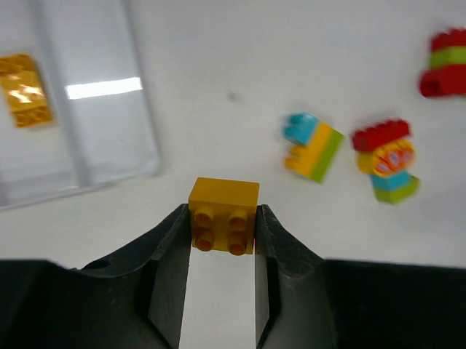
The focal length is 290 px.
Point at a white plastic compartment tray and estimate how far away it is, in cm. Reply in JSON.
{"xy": [99, 143], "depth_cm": 29.6}
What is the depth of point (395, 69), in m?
0.365
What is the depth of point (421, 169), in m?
0.398
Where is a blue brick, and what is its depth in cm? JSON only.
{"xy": [400, 179], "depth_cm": 35.5}
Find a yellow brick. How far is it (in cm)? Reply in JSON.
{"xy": [222, 203], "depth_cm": 12.8}
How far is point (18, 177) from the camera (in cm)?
28.2
